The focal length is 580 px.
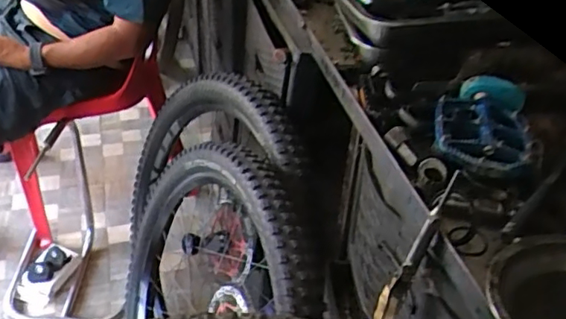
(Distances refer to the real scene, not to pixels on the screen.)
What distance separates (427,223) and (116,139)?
5.482 ft

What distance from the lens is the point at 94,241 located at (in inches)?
66.76

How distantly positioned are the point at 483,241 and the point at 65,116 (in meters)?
1.137

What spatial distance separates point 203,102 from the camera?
116.7cm

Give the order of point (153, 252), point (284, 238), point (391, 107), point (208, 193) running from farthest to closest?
point (208, 193) → point (153, 252) → point (284, 238) → point (391, 107)

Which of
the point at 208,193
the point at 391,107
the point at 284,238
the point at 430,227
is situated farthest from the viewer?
the point at 208,193

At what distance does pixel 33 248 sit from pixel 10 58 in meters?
0.538

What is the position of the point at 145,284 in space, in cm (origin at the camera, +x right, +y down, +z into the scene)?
(-29.4, 26.7, 123.7)

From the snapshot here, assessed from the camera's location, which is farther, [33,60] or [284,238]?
[33,60]

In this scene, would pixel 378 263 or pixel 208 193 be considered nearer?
pixel 378 263

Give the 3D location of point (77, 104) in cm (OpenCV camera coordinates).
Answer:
(-49.3, -13.1, 139.0)

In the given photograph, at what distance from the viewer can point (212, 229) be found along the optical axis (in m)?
1.283

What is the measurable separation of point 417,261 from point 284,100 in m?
0.577

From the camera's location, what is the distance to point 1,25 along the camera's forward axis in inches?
55.62

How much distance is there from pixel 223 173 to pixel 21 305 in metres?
0.826

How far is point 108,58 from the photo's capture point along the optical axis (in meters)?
1.325

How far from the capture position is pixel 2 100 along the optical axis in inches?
51.16

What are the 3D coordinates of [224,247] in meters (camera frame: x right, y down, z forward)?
(-0.118, 0.178, 1.170)

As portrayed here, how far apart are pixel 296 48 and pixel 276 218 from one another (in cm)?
31.4

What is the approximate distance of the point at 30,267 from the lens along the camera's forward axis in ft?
4.952

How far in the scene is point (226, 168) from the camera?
37.51 inches

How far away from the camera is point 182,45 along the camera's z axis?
2.485m

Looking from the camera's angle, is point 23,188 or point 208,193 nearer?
point 208,193
